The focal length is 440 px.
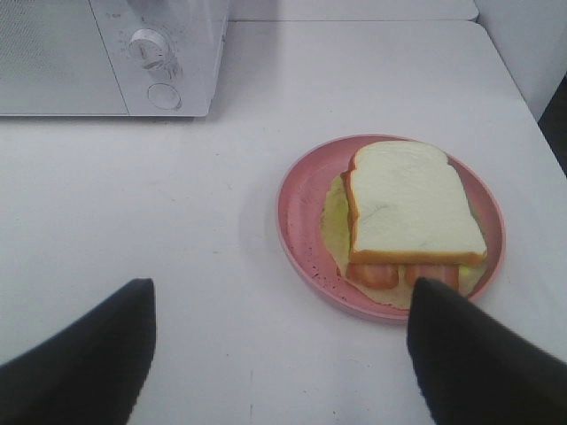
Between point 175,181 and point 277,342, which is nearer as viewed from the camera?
point 277,342

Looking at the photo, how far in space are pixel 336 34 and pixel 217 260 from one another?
41.7cm

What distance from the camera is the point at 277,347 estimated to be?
364mm

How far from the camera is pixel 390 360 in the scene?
1.172 feet

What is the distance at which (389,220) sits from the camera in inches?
14.91

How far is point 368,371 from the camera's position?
0.352 m

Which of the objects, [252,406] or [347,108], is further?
[347,108]

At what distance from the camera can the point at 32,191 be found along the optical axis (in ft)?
1.551

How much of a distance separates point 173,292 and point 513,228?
0.333 meters

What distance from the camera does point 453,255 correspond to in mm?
364

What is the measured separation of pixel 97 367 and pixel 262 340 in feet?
0.973

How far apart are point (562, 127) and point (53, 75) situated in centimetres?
61.0

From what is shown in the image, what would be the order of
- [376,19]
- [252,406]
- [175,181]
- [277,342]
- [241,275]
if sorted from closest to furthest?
[252,406] < [277,342] < [241,275] < [175,181] < [376,19]

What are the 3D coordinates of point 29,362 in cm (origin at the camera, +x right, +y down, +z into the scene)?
(-4.3, 2.8, 7.6)

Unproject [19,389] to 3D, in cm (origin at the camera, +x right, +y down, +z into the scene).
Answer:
(-4.0, 2.9, 6.7)

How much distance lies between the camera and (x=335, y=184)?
17.50 inches

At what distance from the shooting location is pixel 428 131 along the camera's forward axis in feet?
1.741

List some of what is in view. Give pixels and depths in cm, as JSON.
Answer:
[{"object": "sandwich", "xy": [412, 212], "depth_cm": 38.3}, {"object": "round pink plate", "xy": [302, 208], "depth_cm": 44.6}]
